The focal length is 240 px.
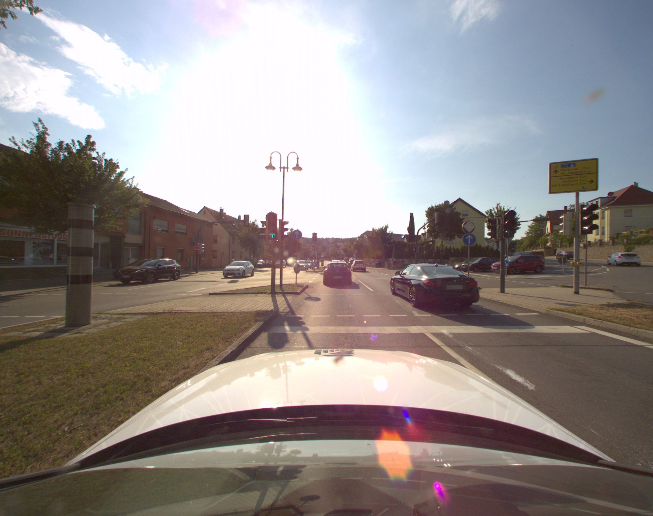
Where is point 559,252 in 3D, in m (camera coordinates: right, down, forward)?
(48.59, -0.94, 52.07)

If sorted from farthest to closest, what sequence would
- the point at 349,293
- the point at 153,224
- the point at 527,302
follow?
the point at 153,224 > the point at 349,293 > the point at 527,302

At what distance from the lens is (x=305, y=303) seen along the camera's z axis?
8.49m

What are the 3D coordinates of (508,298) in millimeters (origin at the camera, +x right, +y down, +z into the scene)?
(6604, 1537, 9110)

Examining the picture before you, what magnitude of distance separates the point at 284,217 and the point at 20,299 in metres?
10.9

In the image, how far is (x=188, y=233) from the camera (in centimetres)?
3228

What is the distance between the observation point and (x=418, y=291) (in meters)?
7.13

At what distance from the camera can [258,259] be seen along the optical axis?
191 ft

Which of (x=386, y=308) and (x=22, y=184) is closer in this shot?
(x=386, y=308)

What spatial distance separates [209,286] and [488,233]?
14.5m

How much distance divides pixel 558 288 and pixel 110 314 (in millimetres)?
17113

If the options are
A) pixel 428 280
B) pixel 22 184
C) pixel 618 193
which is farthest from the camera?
pixel 618 193

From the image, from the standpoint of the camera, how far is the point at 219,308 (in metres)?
7.52

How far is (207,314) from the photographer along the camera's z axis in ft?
20.4

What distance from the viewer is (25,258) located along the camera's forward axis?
15.8 meters

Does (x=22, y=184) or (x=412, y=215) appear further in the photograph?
(x=412, y=215)

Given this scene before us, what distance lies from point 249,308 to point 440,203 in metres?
36.9

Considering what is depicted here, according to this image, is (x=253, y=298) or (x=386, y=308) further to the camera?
(x=253, y=298)

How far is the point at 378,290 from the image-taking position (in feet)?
38.9

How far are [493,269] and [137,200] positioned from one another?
97.8ft

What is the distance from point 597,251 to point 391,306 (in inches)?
2106

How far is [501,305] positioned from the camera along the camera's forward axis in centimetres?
782

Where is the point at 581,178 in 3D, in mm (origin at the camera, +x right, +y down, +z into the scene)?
(9856, -3042, 9614)
